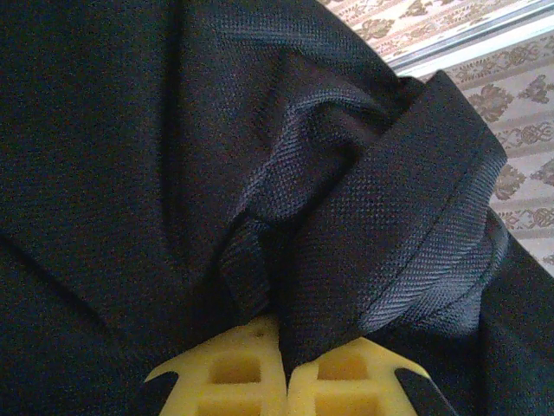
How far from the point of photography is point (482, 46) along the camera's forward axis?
593 mm

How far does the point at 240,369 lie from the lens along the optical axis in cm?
7.2

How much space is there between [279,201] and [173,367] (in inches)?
1.74

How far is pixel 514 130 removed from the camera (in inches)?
22.85

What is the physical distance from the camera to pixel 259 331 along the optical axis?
8.2cm

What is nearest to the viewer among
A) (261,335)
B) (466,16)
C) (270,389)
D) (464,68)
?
(270,389)

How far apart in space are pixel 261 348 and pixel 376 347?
0.025 meters

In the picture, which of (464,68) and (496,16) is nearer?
(496,16)

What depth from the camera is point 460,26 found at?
22.88 inches

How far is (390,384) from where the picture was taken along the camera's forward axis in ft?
0.194

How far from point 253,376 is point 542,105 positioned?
0.690 meters

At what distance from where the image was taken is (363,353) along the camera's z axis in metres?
0.070

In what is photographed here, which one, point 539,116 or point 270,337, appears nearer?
point 270,337

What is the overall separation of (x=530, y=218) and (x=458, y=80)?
0.929 feet

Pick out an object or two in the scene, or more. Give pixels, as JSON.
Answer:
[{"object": "backpack", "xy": [156, 173]}]

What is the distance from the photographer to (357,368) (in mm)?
69

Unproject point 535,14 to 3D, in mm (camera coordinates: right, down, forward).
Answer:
(411, -312, 539)

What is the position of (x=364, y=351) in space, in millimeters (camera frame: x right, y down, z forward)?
(18, 30, 70)
